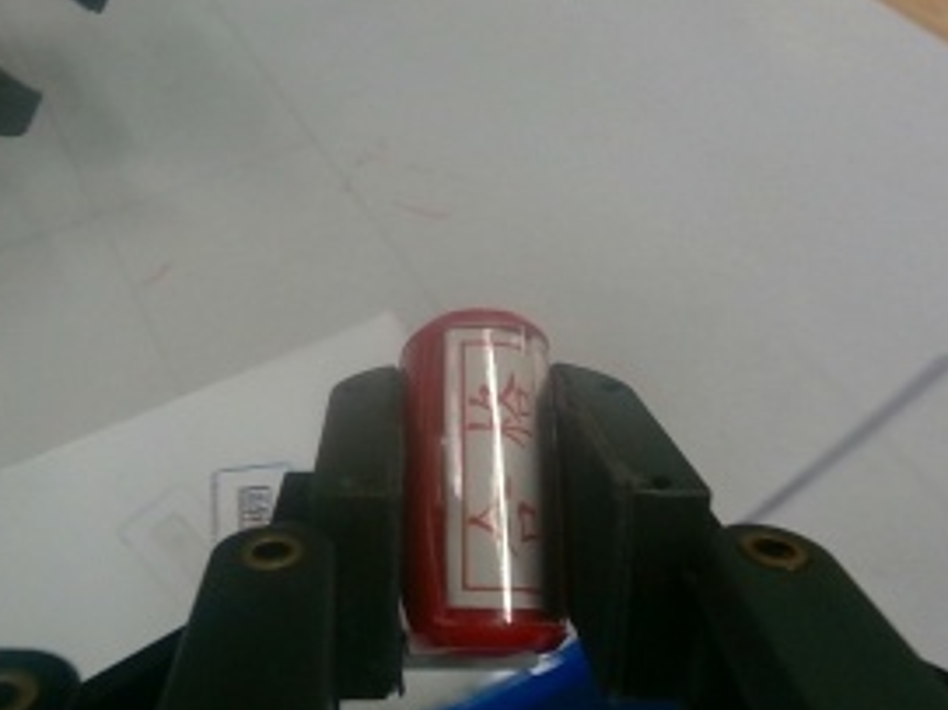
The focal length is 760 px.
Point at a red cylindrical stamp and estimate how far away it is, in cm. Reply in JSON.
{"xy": [477, 596], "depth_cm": 8.4}
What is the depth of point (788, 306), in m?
0.272
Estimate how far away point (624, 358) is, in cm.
25.7
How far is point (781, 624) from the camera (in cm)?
6.0
